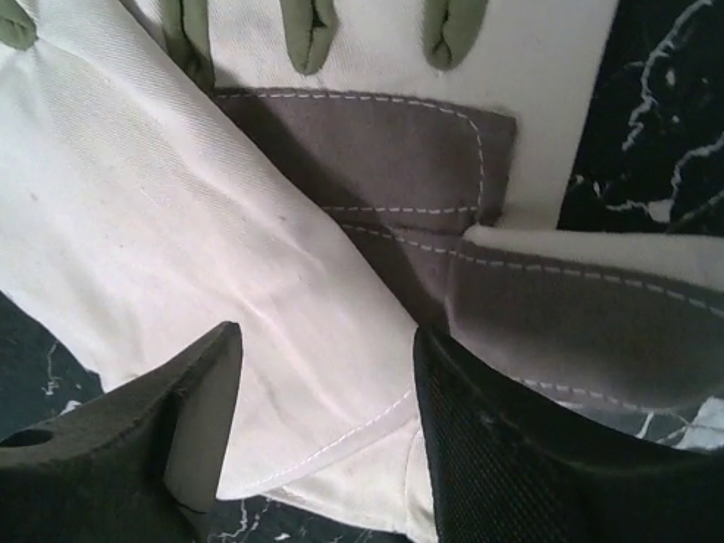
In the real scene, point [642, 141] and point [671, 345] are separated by two inches, point to point.
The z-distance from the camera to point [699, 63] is five inches.
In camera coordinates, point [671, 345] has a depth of five inches.
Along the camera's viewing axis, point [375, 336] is six inches out.
